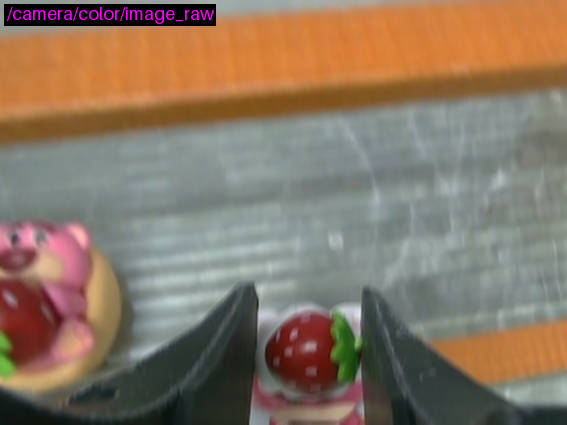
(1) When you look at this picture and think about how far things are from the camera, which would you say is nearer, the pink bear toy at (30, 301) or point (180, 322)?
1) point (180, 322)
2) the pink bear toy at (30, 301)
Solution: 2
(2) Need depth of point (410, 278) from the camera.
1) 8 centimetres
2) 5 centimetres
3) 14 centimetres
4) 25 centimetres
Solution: 4
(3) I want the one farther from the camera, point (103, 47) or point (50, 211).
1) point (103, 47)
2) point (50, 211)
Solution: 2
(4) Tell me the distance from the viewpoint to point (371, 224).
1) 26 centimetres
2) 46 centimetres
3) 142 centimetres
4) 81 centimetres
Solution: 1
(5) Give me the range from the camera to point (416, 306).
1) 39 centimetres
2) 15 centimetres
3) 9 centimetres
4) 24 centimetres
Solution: 4
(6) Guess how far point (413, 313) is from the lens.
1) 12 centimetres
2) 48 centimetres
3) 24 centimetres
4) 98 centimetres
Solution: 3
